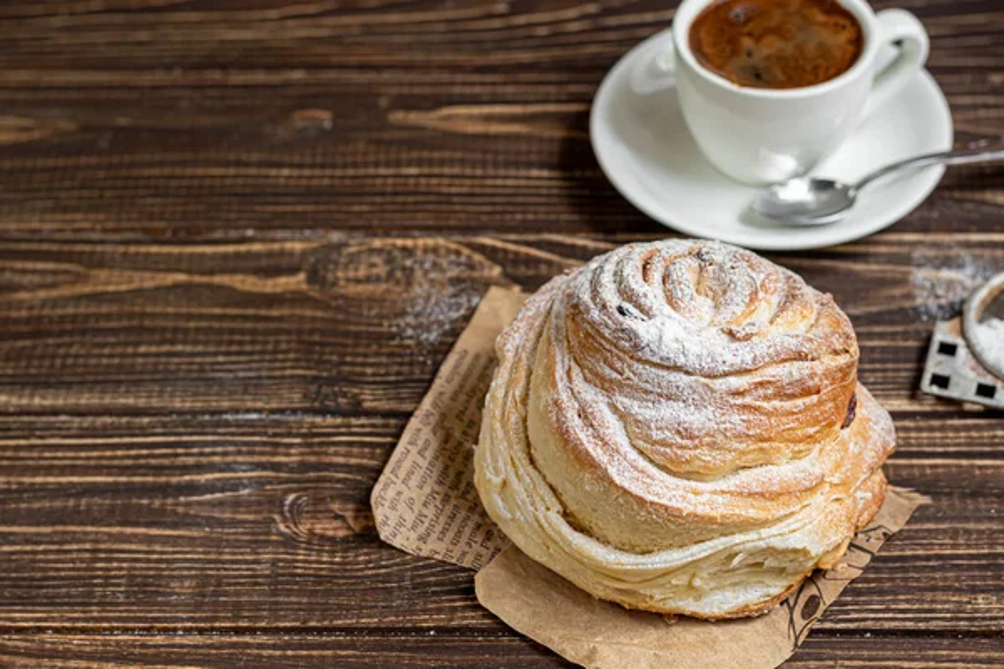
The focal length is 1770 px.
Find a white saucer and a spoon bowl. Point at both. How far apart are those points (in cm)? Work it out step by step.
White saucer: at (723, 201), depth ≈ 58.4 cm
Spoon bowl: at (805, 201), depth ≈ 57.6 cm
Offset across the image ≈ 2.6 cm
Depth offset = 58.4 - 57.6 = 0.8 cm
Distance = sqrt(offset across the image^2 + depth offset^2) = sqrt(2.6^2 + 0.8^2) = 2.7 cm
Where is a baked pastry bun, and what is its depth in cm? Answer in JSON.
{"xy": [683, 428], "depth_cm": 47.1}
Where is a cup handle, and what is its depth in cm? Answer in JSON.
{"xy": [906, 57], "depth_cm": 58.1}
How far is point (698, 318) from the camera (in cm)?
48.2
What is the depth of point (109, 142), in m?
0.636
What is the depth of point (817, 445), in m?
0.483
